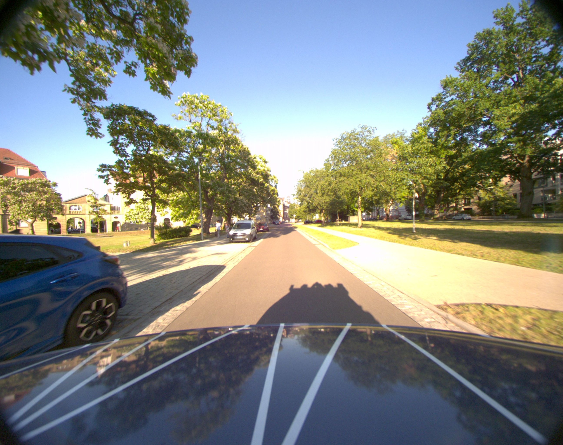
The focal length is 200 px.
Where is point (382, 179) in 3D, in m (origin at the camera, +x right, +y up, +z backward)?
(9.54, 4.32, -18.81)

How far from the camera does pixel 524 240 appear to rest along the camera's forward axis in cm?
886

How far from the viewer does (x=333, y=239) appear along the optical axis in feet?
48.9

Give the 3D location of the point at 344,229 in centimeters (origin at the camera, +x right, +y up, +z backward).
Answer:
(717, -59, -2281)

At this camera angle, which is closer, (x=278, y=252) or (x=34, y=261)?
(x=34, y=261)

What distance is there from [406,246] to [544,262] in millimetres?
4646

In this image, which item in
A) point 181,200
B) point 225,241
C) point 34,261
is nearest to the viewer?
point 34,261

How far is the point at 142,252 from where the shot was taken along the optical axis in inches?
424

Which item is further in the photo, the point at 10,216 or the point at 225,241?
the point at 10,216

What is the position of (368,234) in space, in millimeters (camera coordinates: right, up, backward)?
(7070, -829, -16338)

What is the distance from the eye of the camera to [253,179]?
32.8 metres

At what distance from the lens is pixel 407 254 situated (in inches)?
321

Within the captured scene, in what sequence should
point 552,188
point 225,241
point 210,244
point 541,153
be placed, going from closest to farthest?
point 210,244
point 225,241
point 541,153
point 552,188

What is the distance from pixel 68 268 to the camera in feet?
8.48

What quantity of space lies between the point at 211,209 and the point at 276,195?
92.7 feet

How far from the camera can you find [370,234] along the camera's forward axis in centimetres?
1641

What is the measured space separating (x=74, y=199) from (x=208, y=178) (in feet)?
206

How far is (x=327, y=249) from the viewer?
441 inches

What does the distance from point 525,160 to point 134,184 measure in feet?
131

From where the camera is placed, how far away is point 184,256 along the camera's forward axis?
9.81 meters

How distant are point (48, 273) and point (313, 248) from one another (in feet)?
34.5

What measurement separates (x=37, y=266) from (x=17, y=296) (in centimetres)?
37

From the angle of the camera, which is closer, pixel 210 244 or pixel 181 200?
pixel 210 244
